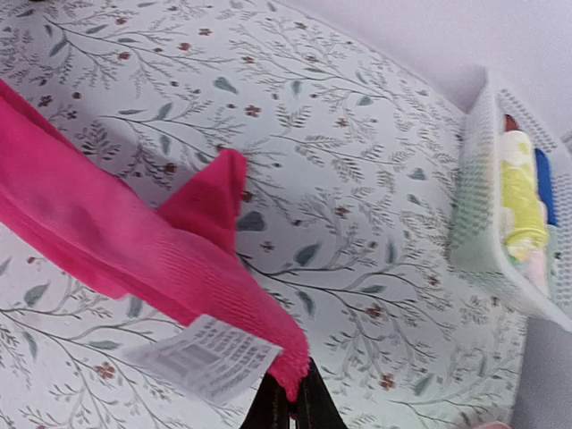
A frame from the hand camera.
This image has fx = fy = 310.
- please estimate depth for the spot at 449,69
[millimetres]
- Its depth is about 423 millimetres.
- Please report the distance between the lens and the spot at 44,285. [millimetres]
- Its depth is about 194 millimetres.
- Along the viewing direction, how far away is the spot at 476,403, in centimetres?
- Somewhere near 28.2 centimetres.
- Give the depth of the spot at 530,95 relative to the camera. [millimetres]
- About 386 millimetres from the camera.
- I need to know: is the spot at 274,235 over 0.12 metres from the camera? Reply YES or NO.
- YES.
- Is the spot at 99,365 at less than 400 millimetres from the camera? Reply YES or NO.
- YES.
